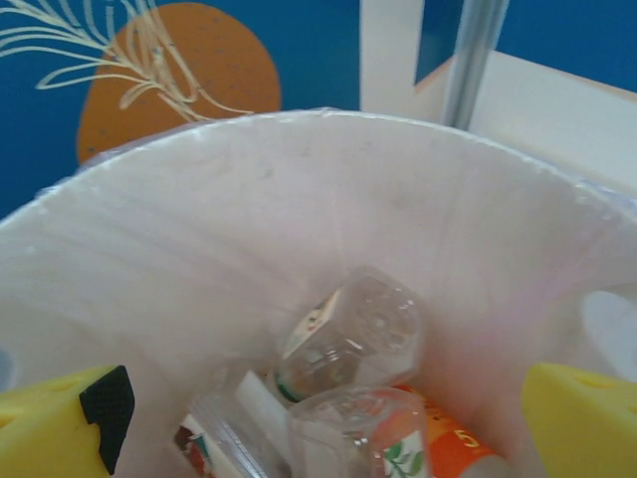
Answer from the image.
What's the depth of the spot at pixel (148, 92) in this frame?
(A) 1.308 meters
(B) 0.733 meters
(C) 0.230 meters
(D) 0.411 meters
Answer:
C
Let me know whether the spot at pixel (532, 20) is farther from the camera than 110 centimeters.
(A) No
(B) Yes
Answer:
A
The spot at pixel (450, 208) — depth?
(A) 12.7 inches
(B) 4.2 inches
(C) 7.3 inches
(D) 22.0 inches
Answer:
C
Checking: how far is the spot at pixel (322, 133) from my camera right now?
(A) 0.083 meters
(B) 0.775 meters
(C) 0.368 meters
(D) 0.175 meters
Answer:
D
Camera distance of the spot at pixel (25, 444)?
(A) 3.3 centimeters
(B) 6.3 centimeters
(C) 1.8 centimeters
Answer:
B
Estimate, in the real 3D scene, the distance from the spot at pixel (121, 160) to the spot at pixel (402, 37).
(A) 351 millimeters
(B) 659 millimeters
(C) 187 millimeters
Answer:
A
